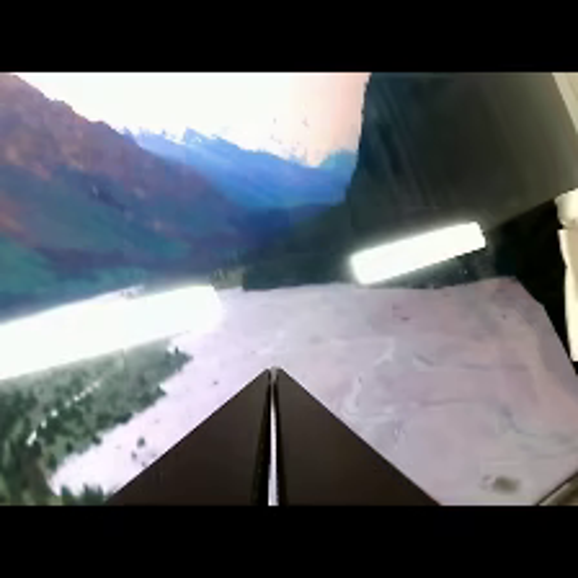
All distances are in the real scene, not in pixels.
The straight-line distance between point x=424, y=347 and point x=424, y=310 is 44 millimeters.
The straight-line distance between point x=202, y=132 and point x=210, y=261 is 135 millimeters.
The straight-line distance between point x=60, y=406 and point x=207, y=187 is 251 millimeters.
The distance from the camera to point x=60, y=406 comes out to 471 millimeters.
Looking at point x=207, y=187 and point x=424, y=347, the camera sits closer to point x=207, y=187.
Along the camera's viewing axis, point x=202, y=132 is 614 millimeters out.
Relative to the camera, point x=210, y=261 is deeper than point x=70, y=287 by 79 millimeters.
